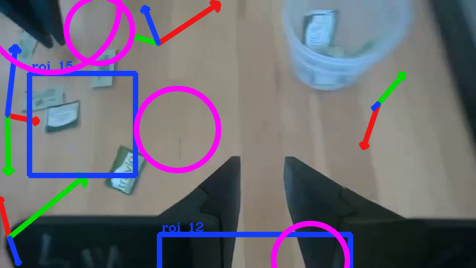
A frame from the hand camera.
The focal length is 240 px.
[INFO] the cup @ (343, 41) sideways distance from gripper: right 0.113 m
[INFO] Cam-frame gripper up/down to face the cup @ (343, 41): up
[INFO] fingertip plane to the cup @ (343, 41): 0.203 m
